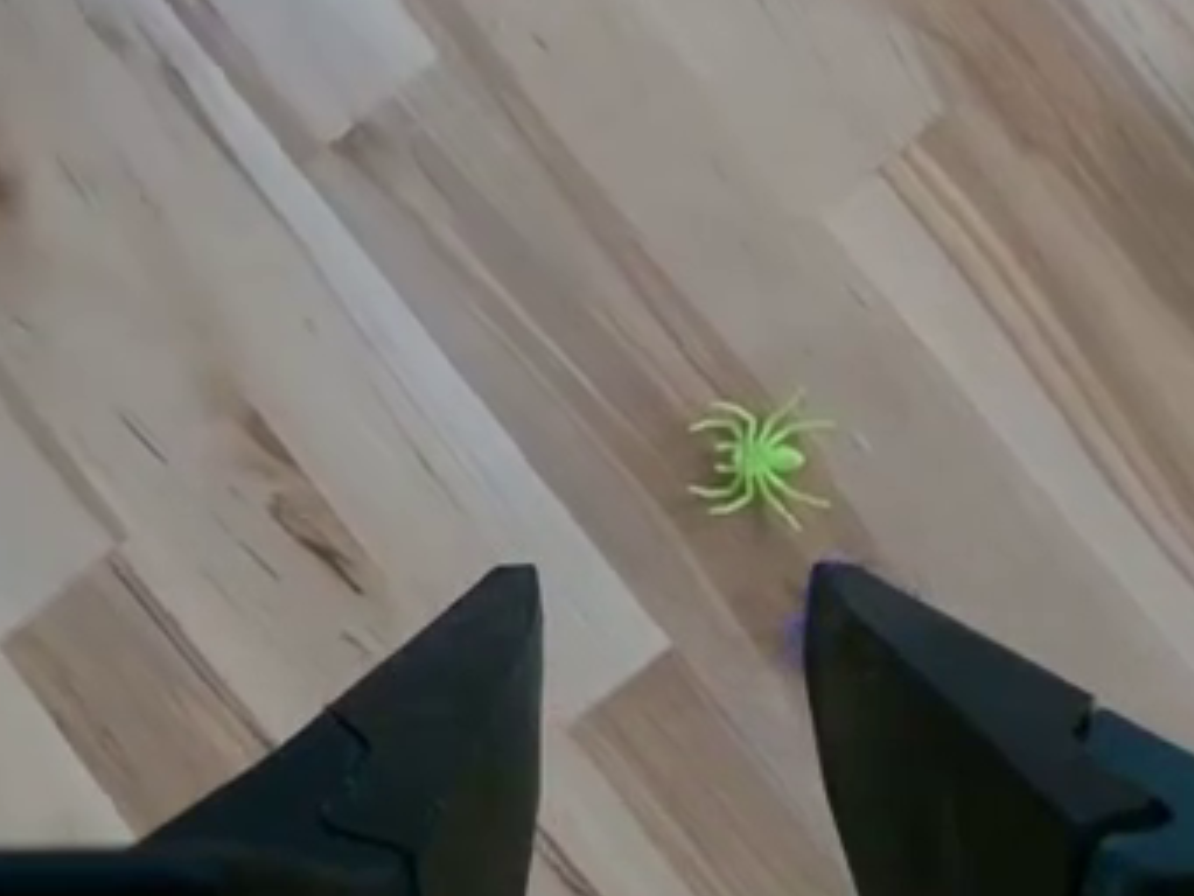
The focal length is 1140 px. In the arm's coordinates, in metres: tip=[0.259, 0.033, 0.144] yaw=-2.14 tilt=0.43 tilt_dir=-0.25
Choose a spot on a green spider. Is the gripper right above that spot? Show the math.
Green spider: pixel (761, 460)
Where the gripper would land: (721, 527)
Error right in the picture: about 0.009 m
Error up in the picture: about 0.015 m
Picture right, in the arm's axes = (cos(yaw), sin(yaw)) = (cos(-2.14), sin(-2.14)) = (-0.539, -0.842)
Picture up, in the arm's axes = (-sin(yaw), cos(yaw)) = (0.842, -0.539)
Move = error right * picture right + error up * picture up = 0.009 * (-0.539, -0.842) + 0.015 * (0.842, -0.539) = (0.008, -0.016) m
Target = tip + move = (0.259, 0.033) + (0.008, -0.016) = (0.267, 0.017) m
Length of the move = sqrt(0.008^2 + (-0.016)^2) = 0.018 m
Lined up (within 0.02 m)? 0.018 < 0.02, so yes
